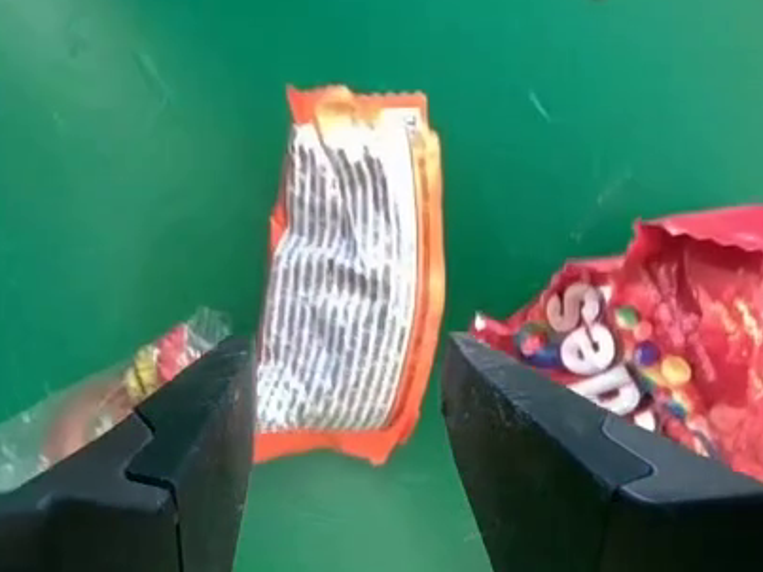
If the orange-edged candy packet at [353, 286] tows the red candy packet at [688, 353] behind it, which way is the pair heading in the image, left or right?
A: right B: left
B
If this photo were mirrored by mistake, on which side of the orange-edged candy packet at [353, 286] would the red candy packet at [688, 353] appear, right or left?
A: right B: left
B
